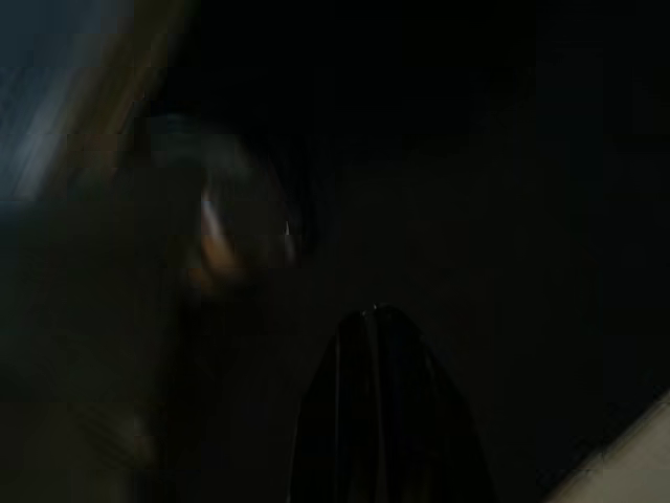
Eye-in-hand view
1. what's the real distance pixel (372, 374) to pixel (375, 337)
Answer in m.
0.009 m
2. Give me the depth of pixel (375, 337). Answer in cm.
8.6 cm
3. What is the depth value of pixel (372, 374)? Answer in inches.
3.1 in
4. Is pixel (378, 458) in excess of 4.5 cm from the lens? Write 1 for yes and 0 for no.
1
